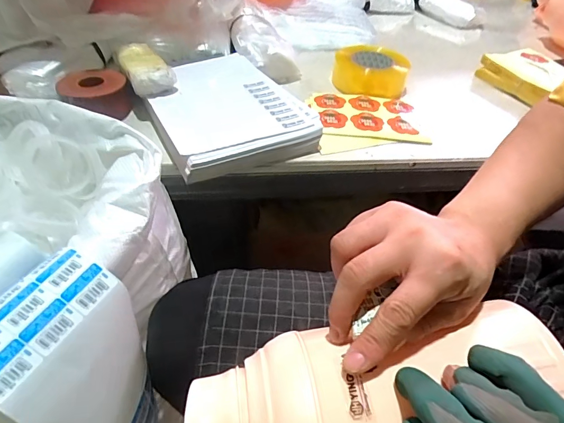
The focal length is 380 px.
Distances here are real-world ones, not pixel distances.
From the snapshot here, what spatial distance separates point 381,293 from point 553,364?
4.60 inches

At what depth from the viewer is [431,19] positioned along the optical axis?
3.393 ft

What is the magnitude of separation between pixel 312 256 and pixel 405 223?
0.561 meters

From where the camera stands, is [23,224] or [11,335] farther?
[23,224]

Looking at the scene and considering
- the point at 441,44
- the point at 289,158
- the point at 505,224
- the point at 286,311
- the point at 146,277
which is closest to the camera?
the point at 505,224

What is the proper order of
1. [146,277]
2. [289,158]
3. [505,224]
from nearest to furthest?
[505,224] < [146,277] < [289,158]

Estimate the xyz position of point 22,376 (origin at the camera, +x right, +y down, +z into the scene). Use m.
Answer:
(-0.177, 0.113, 0.261)

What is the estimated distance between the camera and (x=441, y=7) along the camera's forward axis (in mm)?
1040

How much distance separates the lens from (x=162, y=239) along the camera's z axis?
1.377 ft

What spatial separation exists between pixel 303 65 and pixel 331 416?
2.238 feet

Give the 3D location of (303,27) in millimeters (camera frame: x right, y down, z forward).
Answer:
(50, -420, 873)

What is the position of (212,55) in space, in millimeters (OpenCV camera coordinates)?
(-136, -307, 750)

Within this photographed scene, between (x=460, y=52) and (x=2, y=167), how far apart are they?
1014mm

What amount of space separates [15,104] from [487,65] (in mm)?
808

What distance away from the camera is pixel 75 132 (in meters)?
0.436

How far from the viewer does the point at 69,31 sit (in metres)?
0.672

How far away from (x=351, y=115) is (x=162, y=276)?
1.310ft

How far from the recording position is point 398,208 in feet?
0.927

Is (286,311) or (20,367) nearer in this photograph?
(20,367)

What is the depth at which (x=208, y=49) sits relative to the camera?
741 millimetres

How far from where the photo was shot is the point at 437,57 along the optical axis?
3.200 feet

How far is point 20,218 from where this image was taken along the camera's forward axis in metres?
0.362
